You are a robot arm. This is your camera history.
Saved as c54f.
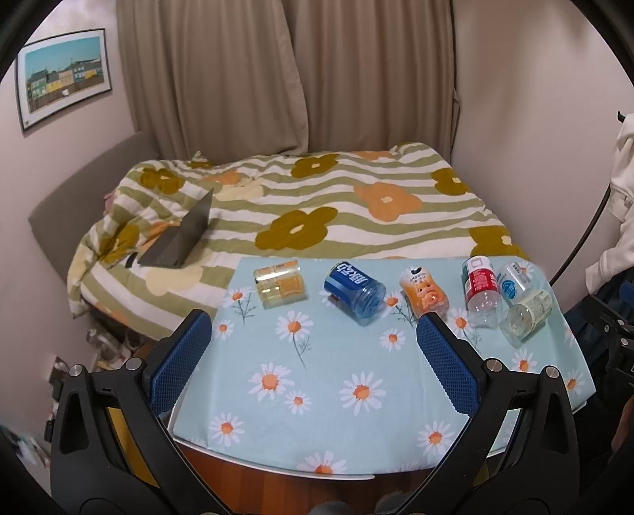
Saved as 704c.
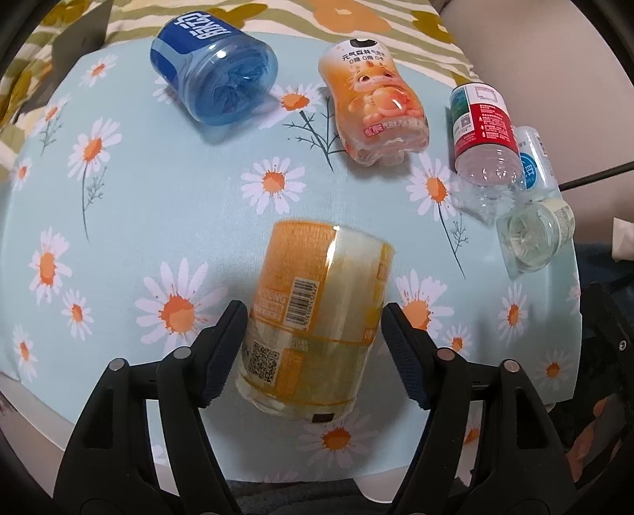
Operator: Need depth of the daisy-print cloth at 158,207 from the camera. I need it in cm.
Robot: approximately 13.3 cm
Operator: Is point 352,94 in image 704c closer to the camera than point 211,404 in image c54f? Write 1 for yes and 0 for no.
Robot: 1
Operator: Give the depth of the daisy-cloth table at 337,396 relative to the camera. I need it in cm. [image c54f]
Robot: approximately 29.2 cm
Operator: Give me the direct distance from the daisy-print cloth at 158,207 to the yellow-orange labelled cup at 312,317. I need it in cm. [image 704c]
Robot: approximately 12.4 cm
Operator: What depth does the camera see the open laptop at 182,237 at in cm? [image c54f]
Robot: approximately 73.6 cm
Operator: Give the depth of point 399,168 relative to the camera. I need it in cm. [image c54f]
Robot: approximately 121.9 cm
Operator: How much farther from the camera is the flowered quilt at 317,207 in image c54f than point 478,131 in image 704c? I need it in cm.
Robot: 80.8 cm
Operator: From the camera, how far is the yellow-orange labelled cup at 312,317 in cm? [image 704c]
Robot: approximately 7.9 cm
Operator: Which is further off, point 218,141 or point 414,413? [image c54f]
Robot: point 218,141
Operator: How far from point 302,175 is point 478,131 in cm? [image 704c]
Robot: approximately 14.8 cm
